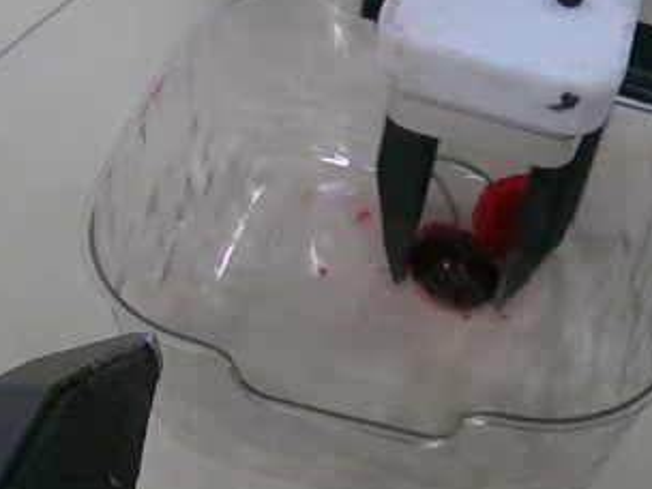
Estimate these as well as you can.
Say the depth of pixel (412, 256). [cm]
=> approx. 27.1 centimeters
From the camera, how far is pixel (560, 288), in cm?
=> approx. 28.6 centimeters
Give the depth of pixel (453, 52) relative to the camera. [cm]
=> approx. 15.2 centimeters
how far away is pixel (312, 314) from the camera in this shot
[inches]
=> approx. 11.0 inches
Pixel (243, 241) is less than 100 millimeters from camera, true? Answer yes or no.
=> no
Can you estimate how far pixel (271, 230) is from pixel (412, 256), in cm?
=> approx. 5.6 centimeters
